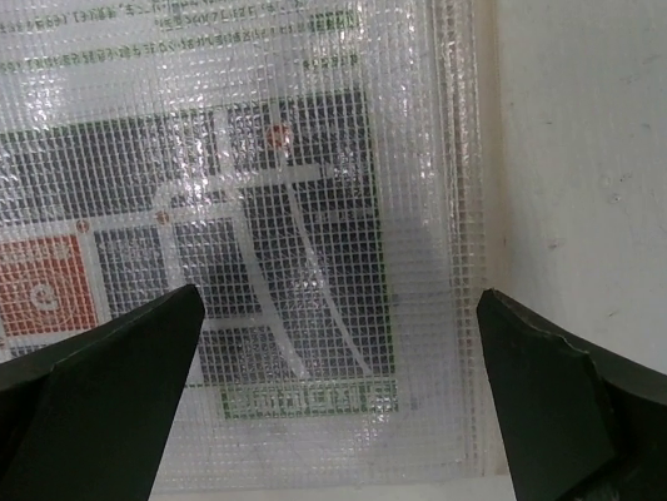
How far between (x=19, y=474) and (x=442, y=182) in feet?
0.395

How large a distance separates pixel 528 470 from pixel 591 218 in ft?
0.260

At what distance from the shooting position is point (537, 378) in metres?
0.100

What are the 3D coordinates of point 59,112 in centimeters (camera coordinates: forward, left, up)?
(15.4, 8.4, 4.3)

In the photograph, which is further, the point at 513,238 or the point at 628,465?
the point at 513,238

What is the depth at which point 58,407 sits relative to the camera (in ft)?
0.271

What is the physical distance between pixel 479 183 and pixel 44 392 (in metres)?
0.120

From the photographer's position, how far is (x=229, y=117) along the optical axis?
148mm

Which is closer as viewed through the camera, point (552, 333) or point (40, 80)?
point (552, 333)

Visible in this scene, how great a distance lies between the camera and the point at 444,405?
165 millimetres

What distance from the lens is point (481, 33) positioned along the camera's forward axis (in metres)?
0.136

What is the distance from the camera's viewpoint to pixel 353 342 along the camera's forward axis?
163mm

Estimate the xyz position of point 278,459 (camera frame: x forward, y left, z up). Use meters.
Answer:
(0.176, 0.020, -0.074)

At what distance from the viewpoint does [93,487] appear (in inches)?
3.67

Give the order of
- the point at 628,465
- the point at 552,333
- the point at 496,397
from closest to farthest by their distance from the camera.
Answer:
1. the point at 628,465
2. the point at 552,333
3. the point at 496,397

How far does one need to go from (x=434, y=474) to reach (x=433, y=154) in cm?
11.1

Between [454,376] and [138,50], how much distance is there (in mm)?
142

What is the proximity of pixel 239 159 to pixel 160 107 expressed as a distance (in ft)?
0.093

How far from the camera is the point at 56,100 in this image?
15.3 cm

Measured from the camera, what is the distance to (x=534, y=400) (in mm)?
102

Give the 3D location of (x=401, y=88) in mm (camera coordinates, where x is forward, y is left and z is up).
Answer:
(142, -20, 47)

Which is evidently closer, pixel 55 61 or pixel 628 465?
pixel 628 465

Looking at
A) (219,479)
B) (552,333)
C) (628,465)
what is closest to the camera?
(628,465)
